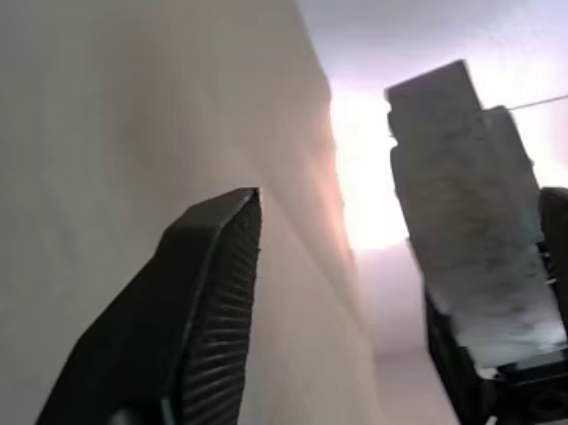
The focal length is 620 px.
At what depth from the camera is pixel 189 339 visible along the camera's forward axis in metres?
0.067

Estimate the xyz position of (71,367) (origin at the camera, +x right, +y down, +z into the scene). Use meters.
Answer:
(-0.022, 0.016, 0.067)

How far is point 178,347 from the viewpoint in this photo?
0.066m

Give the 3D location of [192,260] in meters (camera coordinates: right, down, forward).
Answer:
(-0.011, 0.006, 0.075)

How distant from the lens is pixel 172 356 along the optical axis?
65 millimetres

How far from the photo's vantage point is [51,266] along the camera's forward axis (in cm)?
17.8

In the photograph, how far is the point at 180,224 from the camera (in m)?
0.083

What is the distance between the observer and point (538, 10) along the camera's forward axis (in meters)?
0.635

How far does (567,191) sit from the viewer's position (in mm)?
96

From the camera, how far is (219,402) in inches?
2.98

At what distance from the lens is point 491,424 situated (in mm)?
220

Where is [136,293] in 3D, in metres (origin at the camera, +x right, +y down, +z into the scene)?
(-0.016, 0.009, 0.071)
